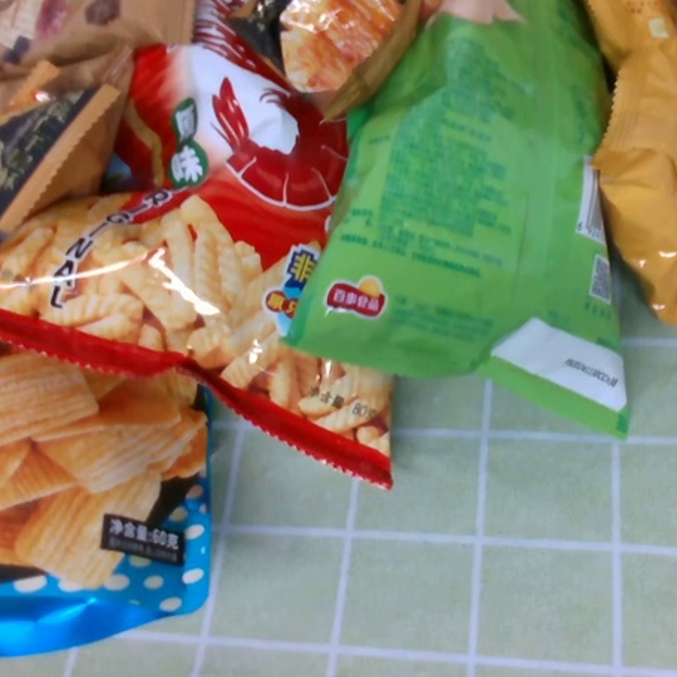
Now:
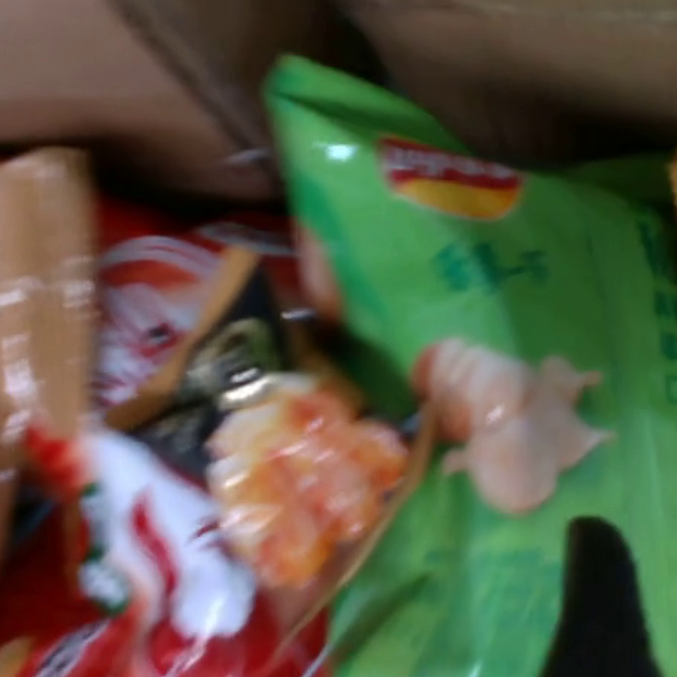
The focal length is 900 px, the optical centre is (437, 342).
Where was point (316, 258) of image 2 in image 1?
out of view
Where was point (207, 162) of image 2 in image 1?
out of view
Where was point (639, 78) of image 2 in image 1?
out of view
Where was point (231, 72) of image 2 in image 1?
out of view
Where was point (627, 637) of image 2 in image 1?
on the gripper
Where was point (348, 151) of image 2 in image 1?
out of view
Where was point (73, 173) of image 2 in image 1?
out of view
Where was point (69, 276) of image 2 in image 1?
out of view
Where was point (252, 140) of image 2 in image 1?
out of view
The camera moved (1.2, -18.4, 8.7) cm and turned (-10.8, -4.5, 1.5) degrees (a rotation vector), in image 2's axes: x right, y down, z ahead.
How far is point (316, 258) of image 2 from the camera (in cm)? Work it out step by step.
Match in image 1: out of view, so can't triangulate
Depth ≈ 20.3 cm
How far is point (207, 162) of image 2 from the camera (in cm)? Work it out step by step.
Match in image 1: out of view, so can't triangulate
Depth ≈ 24.3 cm
